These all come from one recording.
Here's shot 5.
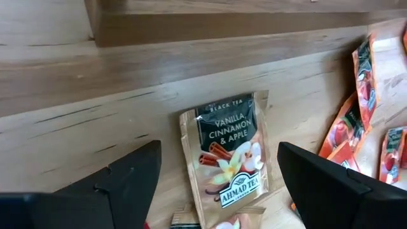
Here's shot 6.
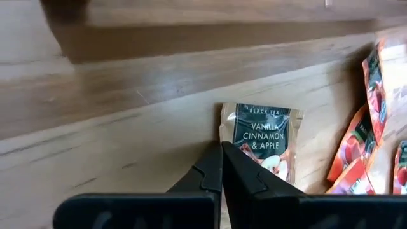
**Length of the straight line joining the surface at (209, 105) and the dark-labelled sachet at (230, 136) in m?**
0.022 m.

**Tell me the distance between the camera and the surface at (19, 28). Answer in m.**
0.069 m.

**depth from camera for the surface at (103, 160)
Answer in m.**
0.085 m.

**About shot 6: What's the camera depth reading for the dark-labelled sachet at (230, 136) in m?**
0.114 m.

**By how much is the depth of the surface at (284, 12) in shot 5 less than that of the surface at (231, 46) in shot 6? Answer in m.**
0.034 m.

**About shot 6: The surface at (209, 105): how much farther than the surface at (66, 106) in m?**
0.030 m.

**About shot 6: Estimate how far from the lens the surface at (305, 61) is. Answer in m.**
0.142 m.

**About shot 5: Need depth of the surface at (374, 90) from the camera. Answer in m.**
0.207 m.

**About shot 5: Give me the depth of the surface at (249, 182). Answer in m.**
0.143 m.

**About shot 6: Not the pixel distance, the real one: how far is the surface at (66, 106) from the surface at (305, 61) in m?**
0.142 m.

